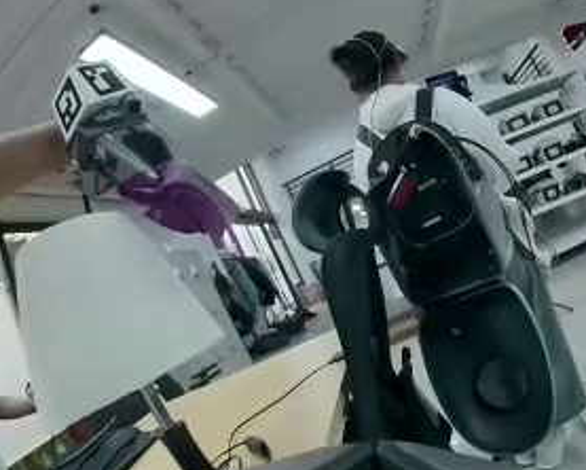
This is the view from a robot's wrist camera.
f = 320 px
Prompt: Camera-wise, point (553, 100) or point (157, 159), which is closer?
Response: point (157, 159)

Prompt: Distance between point (479, 9) and point (276, 375) please
Response: ~4050 mm

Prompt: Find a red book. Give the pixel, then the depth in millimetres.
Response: I can't spot any red book.

Prompt: Do you have the shade in sight? Answer yes or no.
Response: yes

